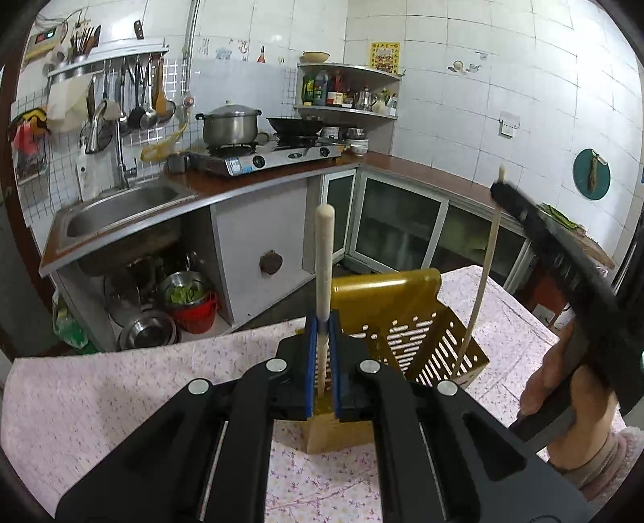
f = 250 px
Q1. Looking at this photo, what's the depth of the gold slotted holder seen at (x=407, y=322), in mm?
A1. 219 mm or so.

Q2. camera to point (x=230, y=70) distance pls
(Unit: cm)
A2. Looks like 102.4 cm.

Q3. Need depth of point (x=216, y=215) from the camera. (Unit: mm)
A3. I'd estimate 813 mm.

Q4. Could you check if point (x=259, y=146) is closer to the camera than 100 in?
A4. Yes

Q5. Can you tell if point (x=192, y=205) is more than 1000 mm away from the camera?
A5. No

